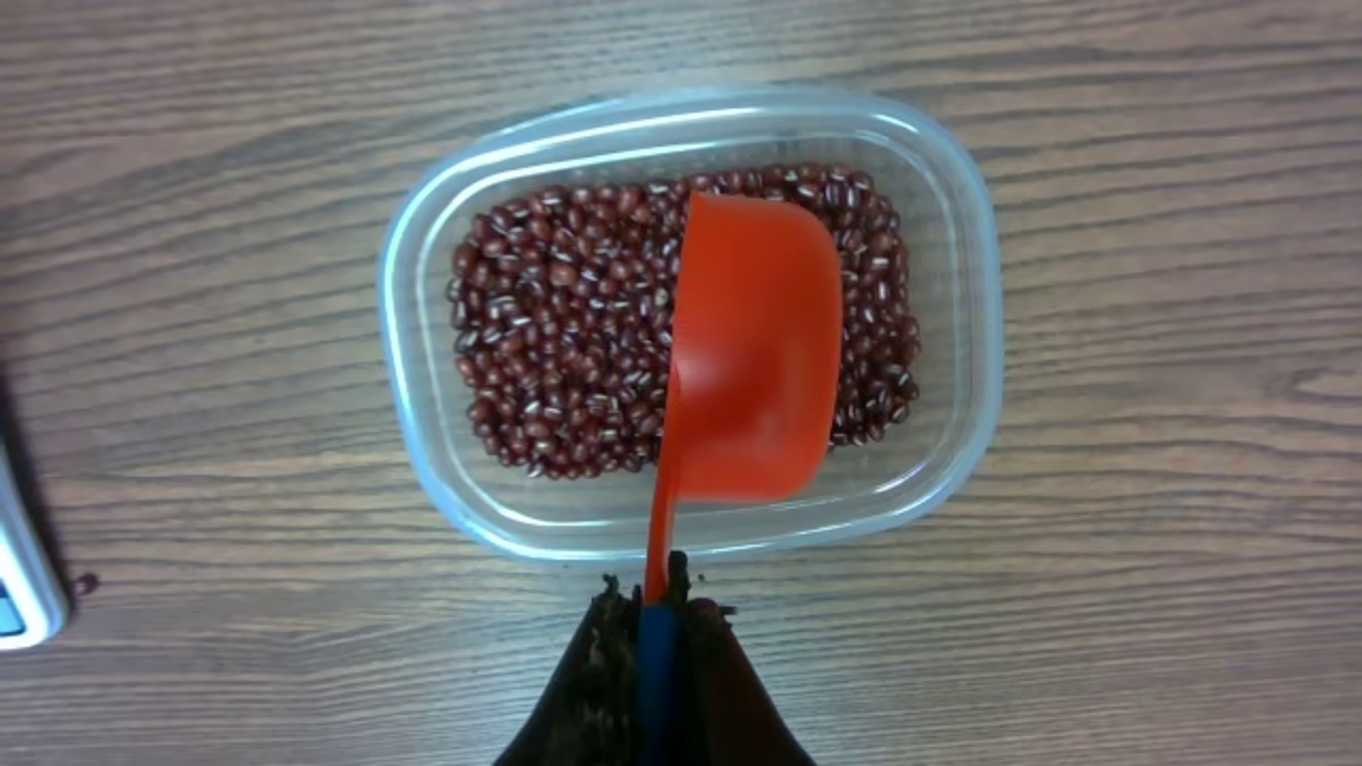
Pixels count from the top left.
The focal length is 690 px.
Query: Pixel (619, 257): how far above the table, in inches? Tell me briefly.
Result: Its height is 1.5in.
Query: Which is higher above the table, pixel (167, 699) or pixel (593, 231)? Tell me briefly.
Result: Pixel (593, 231) is higher.
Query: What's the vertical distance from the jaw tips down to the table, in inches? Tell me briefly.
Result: The drop is 6.5in.
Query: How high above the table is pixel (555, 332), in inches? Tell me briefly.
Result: It's 1.7in up.
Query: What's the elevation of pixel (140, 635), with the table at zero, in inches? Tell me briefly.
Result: It's 0.0in up.
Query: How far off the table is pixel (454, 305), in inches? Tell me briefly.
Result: It's 2.1in up.
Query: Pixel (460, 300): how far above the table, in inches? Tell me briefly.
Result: Its height is 2.1in.
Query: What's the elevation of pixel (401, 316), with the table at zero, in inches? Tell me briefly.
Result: Its height is 2.9in.
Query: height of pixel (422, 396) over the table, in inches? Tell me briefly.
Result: It's 2.8in up.
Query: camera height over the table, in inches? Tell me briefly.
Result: The camera is at 9.9in.
